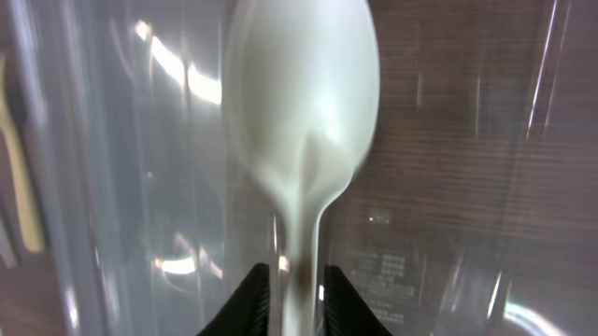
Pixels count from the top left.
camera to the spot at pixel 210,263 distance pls 0.199 meters.
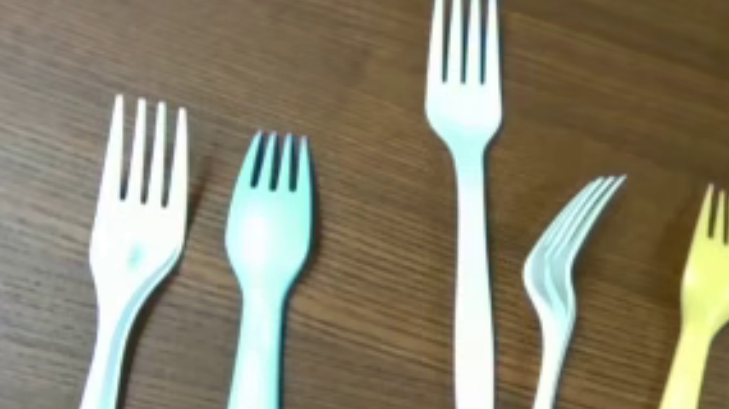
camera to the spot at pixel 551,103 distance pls 0.306 meters.
